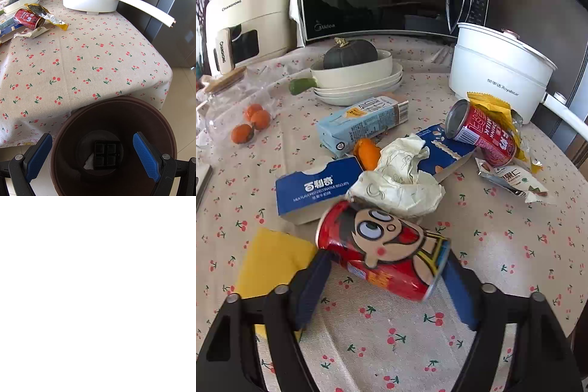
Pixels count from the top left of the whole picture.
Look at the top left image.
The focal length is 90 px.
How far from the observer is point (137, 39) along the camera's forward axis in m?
0.253

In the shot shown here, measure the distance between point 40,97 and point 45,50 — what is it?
10.7 centimetres

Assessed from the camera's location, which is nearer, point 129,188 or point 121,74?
point 121,74

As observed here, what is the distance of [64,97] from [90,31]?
0.631ft

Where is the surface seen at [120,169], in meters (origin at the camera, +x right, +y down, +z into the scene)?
(0.092, 0.280, 0.345)

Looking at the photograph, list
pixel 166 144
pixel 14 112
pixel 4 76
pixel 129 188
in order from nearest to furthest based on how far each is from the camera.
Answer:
pixel 14 112 < pixel 4 76 < pixel 166 144 < pixel 129 188

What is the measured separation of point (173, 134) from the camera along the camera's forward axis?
181mm

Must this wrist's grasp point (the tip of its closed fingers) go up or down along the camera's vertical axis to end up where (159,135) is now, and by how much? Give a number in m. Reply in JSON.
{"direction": "down", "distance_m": 0.047}

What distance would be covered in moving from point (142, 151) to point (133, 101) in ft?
0.413

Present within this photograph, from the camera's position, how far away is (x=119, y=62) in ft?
0.641

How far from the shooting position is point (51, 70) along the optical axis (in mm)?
164

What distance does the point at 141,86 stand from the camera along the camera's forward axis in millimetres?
185

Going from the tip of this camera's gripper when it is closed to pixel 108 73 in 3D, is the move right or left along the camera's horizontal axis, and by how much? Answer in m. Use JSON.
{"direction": "right", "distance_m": 0.024}

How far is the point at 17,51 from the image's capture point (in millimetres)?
178

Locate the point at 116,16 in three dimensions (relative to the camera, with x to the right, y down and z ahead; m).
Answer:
(0.076, -0.313, 0.313)

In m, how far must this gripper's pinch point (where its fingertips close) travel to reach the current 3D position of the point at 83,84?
0.070

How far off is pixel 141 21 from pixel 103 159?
2.048ft

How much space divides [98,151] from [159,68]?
1.131 feet

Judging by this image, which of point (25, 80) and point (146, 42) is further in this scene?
point (146, 42)

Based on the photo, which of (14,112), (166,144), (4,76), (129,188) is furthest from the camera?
(129,188)

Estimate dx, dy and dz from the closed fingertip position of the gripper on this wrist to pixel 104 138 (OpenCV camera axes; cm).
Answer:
(3.3, 12.1, 26.9)

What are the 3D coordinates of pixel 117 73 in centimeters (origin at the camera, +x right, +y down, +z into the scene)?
(3.5, -4.3, 18.2)

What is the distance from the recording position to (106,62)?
0.190 m

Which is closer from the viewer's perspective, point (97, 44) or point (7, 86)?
point (7, 86)

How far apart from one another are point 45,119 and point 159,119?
221 millimetres

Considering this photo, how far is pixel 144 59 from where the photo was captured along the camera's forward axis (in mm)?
216

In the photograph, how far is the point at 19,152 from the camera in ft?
1.080
